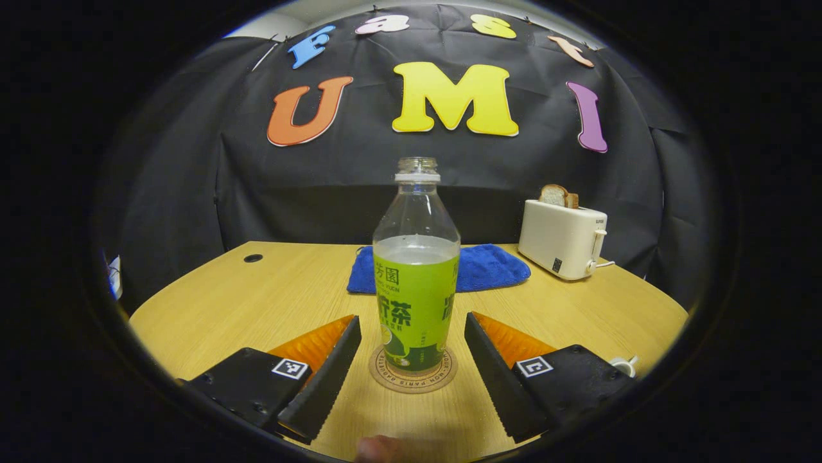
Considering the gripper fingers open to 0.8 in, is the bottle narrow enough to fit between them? Nope.
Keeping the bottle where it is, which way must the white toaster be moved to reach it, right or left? Left.
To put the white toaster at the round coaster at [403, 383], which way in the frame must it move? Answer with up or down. Down.
